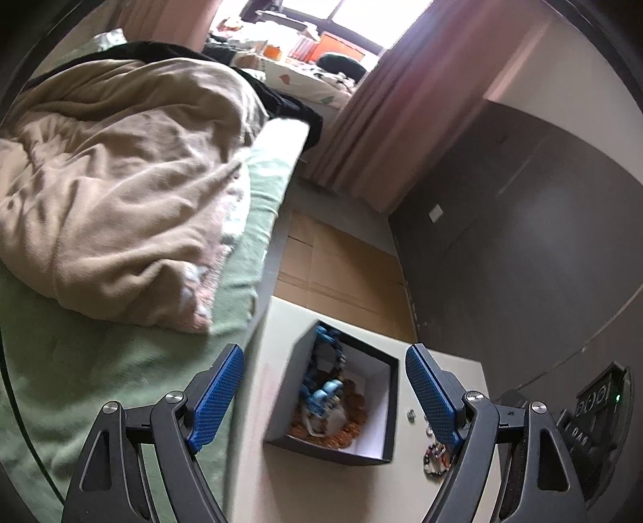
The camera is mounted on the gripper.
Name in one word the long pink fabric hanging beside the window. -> Curtain
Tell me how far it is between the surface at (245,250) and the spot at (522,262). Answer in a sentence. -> Between the surface at (245,250) and the spot at (522,262), the distance is 90.0 centimetres.
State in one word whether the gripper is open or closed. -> Open
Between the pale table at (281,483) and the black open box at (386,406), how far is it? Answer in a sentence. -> The distance from the black open box at (386,406) to the pale table at (281,483) is 12.6 centimetres.
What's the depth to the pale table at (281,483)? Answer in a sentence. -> The z-distance from the camera to the pale table at (281,483) is 16.1 centimetres.
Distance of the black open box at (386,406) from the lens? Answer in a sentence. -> The image puts the black open box at (386,406) at a depth of 21.6 centimetres.
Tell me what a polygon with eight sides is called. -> An octagon
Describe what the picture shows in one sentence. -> A gripper with blue pads reaches toward an open black box of beaded items on a white surface, beside a bed with a green sheet and a beige blanket, with pink curtains and a window in the background.
